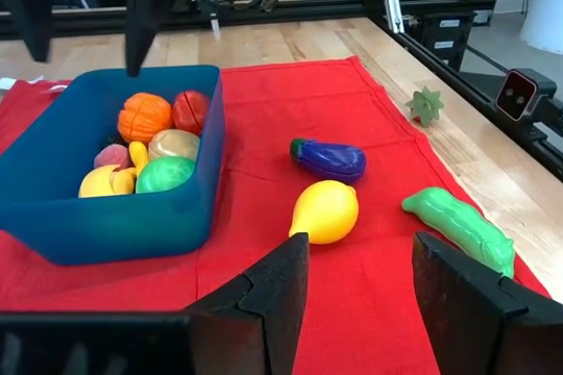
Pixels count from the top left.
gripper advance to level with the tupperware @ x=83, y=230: 8.5 centimetres
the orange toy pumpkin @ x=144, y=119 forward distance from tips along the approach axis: 20.6 centimetres
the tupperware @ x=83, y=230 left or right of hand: left
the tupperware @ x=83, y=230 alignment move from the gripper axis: 16.1 centimetres to the left, 3.6 centimetres down
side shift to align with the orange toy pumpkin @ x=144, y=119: 17.8 centimetres to the left
